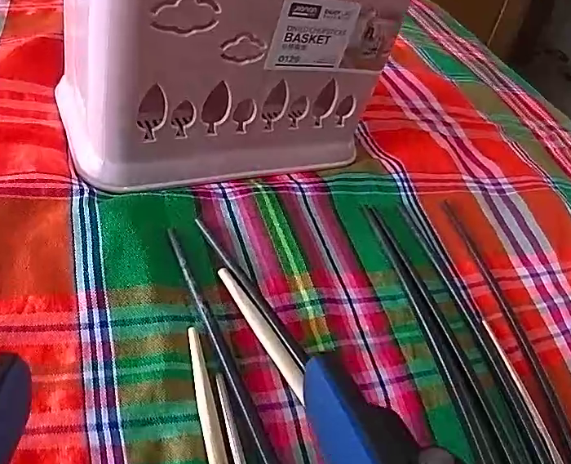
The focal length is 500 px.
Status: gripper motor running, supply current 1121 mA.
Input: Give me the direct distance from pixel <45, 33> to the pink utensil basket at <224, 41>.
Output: Straight line: 6.5 inches.
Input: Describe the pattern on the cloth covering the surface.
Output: The cloth has a multicoloured plaid pattern of crossing stripes.
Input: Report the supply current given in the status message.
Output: The supply current is 1121 mA.
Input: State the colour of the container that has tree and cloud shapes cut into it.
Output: The container is pale pink.
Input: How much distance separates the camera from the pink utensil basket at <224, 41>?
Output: Depth: 7.0 inches.
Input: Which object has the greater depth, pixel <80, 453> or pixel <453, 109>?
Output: Pixel <453, 109> is farther.
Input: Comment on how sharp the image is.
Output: Slightly soft and grainy.
